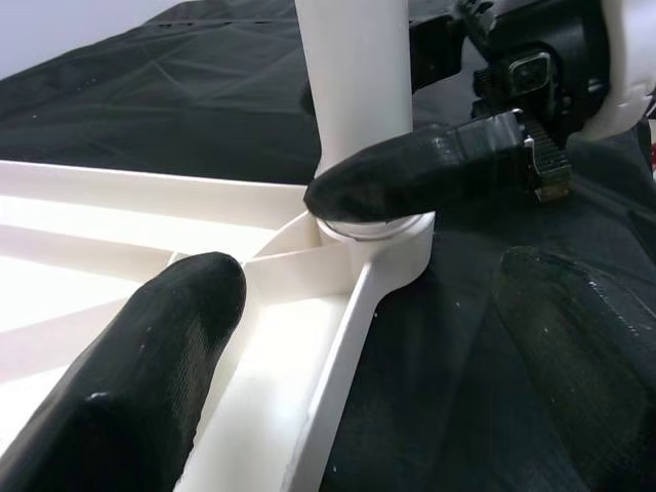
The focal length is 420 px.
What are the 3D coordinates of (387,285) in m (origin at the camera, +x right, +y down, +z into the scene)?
(0.024, 0.017, 0.176)

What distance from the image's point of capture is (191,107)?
1.126ft

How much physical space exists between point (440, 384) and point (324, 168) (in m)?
0.096

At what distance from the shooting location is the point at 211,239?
0.218m

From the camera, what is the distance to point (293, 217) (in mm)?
204

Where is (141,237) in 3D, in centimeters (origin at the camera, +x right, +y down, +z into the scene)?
(-10.2, -0.4, 22.6)

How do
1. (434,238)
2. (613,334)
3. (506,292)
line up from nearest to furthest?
(613,334) → (506,292) → (434,238)

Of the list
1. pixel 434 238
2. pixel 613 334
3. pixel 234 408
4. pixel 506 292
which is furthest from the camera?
pixel 434 238

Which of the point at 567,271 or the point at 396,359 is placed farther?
the point at 396,359

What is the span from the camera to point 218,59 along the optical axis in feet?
1.379

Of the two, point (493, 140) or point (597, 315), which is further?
point (493, 140)

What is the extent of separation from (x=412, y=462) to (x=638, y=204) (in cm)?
16.6

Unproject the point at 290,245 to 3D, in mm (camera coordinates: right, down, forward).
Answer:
(-17, 1, 178)

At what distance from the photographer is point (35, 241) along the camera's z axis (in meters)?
0.219

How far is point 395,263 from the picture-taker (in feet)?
0.552

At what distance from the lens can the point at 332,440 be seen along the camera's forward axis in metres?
0.138

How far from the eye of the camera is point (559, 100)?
0.138 metres

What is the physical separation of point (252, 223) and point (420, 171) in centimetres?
12.1

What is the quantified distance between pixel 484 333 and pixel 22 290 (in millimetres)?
224

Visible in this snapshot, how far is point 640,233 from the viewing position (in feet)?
0.627

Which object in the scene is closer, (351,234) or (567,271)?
(567,271)

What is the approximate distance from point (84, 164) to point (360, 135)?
234 mm

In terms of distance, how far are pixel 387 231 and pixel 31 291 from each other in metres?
0.184
